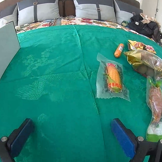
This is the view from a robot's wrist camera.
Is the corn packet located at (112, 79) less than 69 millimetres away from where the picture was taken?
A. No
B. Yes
A
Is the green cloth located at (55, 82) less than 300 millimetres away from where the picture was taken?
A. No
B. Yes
B
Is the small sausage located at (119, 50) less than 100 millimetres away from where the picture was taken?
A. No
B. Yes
A
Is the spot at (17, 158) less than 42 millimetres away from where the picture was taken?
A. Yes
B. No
B
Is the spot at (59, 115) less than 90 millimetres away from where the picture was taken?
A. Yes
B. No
B
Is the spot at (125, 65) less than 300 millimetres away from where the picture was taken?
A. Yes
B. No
A
